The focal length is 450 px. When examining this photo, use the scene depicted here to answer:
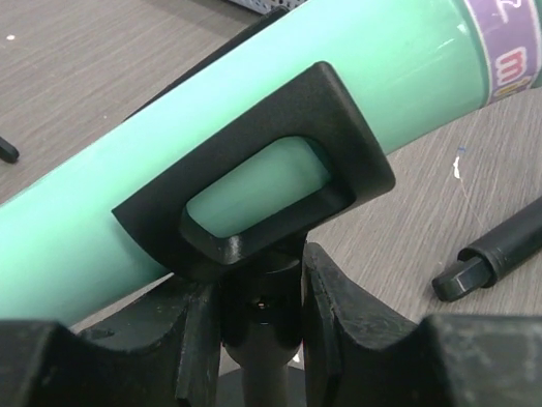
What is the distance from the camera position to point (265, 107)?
0.069 m

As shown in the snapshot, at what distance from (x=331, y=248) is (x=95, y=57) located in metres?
0.305

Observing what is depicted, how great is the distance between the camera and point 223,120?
0.247 ft

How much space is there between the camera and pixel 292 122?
0.226ft

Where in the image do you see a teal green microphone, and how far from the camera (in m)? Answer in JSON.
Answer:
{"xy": [142, 164], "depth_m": 0.079}

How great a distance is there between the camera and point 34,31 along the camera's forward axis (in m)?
0.458

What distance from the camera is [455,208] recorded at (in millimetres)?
367

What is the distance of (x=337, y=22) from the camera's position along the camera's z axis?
0.072m

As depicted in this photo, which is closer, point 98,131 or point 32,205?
point 32,205

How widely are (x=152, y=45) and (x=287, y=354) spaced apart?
1.573 feet

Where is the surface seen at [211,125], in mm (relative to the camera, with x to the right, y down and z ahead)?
(-10, -13, 76)

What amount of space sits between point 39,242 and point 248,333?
4.3 cm

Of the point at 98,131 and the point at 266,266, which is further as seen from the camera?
the point at 98,131

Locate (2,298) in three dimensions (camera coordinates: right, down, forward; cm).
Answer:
(-5.3, 1.9, 8.8)

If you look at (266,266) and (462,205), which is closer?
(266,266)

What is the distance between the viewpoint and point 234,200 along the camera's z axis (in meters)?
0.078

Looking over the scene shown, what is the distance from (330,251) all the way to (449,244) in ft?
0.311

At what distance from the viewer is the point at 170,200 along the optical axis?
7.4 centimetres
